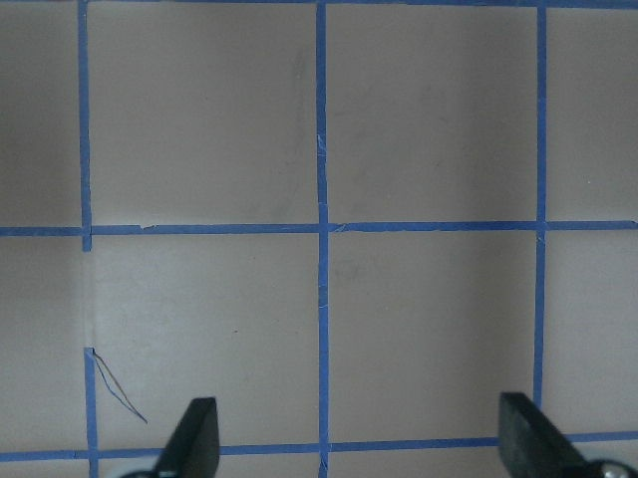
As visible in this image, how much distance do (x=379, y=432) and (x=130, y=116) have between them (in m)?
0.428

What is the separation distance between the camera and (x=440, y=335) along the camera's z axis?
0.505m

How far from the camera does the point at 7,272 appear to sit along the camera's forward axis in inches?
18.85

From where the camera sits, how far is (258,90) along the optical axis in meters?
0.482

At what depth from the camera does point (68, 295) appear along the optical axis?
19.01 inches

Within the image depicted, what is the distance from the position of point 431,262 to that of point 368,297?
7.8 centimetres

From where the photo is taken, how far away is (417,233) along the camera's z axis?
49.8cm

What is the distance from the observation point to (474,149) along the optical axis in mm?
497

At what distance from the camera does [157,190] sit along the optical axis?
48.2 centimetres

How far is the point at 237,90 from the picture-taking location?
48.1cm

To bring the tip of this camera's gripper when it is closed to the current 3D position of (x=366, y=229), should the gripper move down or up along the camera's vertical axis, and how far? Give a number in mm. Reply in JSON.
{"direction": "up", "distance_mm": 68}

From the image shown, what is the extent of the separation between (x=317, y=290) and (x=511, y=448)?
1.200 ft

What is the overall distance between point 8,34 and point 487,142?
1.668 feet

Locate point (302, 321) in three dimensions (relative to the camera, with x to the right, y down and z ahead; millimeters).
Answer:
(-20, 88, 497)

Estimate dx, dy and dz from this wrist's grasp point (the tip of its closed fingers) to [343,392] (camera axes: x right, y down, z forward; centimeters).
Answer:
(1.2, 10.9, 34.3)

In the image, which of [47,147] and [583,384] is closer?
[47,147]

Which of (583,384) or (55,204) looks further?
(583,384)

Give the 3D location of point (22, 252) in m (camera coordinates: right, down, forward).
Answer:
(-0.309, 0.014, 0.478)

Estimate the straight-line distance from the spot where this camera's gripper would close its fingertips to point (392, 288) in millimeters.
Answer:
346

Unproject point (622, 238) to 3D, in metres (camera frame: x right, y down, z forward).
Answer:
(0.332, -0.001, 0.510)

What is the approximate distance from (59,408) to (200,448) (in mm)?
455

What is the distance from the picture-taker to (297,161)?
488mm

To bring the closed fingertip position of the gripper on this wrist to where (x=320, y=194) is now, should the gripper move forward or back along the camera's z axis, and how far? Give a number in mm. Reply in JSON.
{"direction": "forward", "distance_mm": 331}

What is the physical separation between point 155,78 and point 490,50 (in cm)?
35.3
